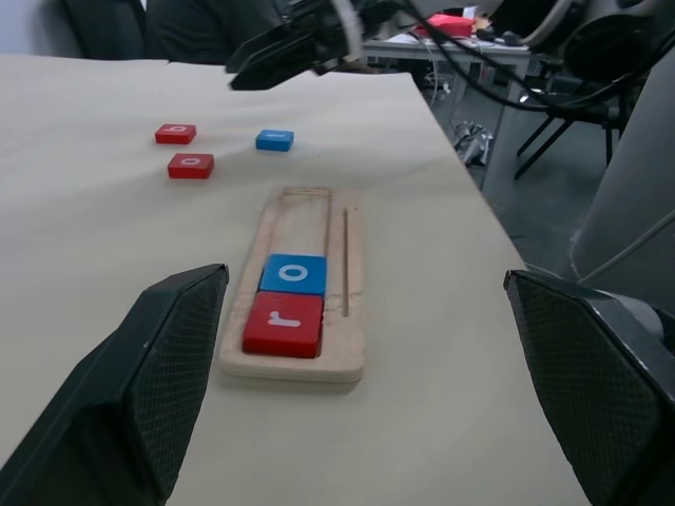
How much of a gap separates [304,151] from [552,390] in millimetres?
319

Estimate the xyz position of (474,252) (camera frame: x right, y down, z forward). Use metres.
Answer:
(0.084, -0.002, 0.252)

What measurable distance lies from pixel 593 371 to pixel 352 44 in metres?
0.30

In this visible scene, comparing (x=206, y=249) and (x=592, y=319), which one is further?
(x=206, y=249)

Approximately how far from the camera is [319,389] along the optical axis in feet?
0.53

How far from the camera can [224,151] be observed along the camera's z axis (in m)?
0.36

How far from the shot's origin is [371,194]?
1.012 ft

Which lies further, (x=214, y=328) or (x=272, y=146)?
(x=272, y=146)

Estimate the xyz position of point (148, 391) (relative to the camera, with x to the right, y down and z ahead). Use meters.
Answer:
(-0.028, 0.020, 0.062)

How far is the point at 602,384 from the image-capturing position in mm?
66

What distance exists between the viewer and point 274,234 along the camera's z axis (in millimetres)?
239

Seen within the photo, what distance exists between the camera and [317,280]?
19.5cm

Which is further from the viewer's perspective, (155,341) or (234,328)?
(234,328)

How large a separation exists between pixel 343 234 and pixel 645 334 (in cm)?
18.5

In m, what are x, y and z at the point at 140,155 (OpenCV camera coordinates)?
(-0.166, -0.086, 0.348)

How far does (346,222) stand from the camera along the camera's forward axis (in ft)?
0.83

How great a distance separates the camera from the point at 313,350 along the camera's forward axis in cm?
16.2

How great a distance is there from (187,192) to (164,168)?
5.2 centimetres

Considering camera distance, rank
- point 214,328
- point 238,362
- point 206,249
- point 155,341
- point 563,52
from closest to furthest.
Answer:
point 155,341 < point 214,328 < point 238,362 < point 206,249 < point 563,52

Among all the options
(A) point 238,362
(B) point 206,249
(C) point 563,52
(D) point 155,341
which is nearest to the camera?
(D) point 155,341

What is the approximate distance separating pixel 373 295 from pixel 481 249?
8.4 centimetres

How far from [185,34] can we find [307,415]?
107.7 centimetres

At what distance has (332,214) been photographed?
262 mm
